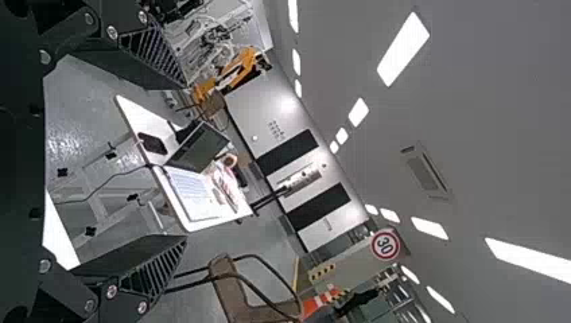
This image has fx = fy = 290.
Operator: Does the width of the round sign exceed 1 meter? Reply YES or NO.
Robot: NO
